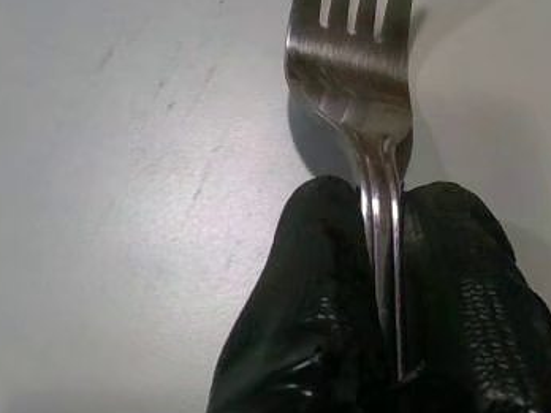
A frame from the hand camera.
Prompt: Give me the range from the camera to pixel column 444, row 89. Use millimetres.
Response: 124 mm

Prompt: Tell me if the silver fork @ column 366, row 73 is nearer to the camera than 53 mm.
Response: No

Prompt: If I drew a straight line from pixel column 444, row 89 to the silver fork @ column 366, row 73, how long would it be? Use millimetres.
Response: 23 mm

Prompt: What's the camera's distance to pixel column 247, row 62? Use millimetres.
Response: 128 mm

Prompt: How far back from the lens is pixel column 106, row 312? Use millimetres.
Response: 112 mm

